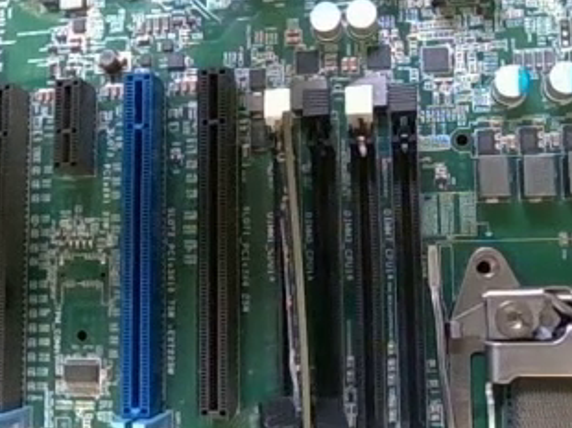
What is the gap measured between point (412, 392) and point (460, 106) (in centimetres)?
7.3

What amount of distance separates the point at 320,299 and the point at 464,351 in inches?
1.45

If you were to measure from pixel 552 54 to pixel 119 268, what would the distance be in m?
0.125

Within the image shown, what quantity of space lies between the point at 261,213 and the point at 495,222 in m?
0.059

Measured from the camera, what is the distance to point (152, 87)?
0.630ft

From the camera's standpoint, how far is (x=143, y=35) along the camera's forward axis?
0.203 m

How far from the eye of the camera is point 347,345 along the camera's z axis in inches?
7.18

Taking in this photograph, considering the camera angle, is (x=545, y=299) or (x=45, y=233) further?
(x=45, y=233)

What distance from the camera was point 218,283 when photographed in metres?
0.182

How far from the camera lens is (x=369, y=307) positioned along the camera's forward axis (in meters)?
0.182

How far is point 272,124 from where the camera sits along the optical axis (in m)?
0.181

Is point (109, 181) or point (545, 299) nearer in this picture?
point (545, 299)

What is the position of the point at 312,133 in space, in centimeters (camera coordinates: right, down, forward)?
(0.6, -2.0, 17.9)

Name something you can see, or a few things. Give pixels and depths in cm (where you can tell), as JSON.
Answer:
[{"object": "ram", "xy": [301, 301]}, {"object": "white latch", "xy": [279, 100], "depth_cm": 17.8}]

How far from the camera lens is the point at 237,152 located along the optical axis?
19.4 cm

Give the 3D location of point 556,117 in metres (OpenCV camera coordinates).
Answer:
(0.067, -0.024, 0.184)

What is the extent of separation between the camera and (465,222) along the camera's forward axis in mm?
184
